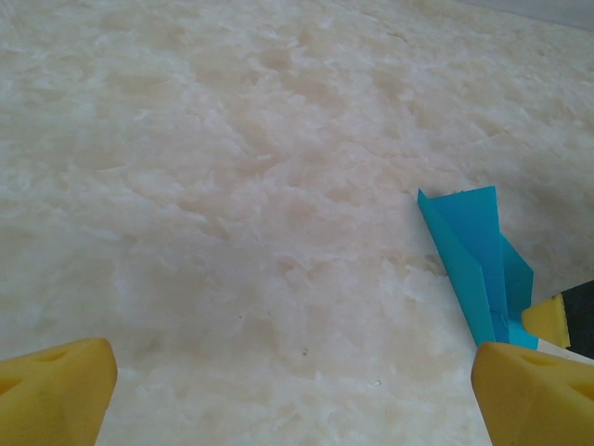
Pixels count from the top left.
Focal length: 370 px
Question: For the log: distance between the paper seen at (473, 252) and the spot at (414, 226)? No need to be exact.
Answer: around 6 cm

Question: What's the straight distance from the spot at (368, 329) over to the spot at (85, 84)? No need to be exact.
Answer: around 33 cm

Question: Can you tell how far the paper seen at (473, 252) is from the camera? No need to be exact.
Answer: around 29 cm

Question: Tell me which of the spot at (451, 24) and the spot at (368, 329) is more distant from the lens.
Answer: the spot at (451, 24)

Question: Let me know whether the spot at (122, 119) is farther from the camera than 15 cm.
Answer: yep

Question: Work out how far the spot at (85, 84) is from the camera's viewpoint. No need to be exact.
Answer: around 34 cm

